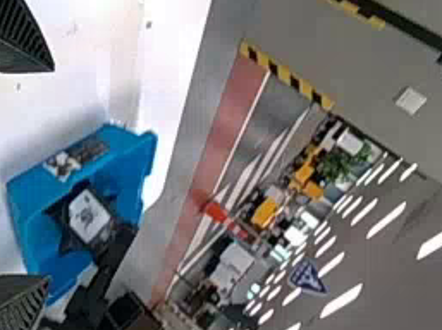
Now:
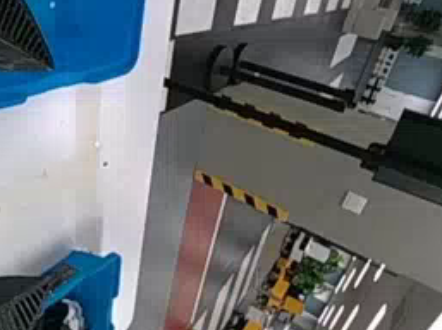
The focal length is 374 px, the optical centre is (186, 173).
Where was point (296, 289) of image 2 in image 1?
[319, 176]
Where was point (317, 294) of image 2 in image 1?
[338, 183]
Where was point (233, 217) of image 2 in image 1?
[271, 97]
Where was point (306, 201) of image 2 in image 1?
[357, 92]
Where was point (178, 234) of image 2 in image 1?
[212, 108]
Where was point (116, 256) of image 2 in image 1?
[152, 135]
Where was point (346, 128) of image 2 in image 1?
[430, 10]
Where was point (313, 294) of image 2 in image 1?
[335, 183]
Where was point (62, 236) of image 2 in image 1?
[94, 104]
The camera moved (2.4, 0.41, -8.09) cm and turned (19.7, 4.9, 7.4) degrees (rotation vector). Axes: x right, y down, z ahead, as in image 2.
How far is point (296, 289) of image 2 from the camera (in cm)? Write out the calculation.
Match in image 1: (319, 176)
Lens distortion: small
With the camera's turn undone = (319, 176) rotated by (-19.7, -4.9, -7.4) degrees = (298, 292)
Shift in y = 292 - 289 = 3 px, too small to triangulate
Estimated depth ≈ 1005.5 cm
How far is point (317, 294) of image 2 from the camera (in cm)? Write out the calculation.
Match in image 1: (338, 183)
Lens distortion: small
With the camera's turn undone = (338, 183) rotated by (-19.7, -4.9, -7.4) degrees = (318, 296)
Shift in y = 296 - 294 = 2 px, too small to triangulate
Estimated depth ≈ 965.7 cm
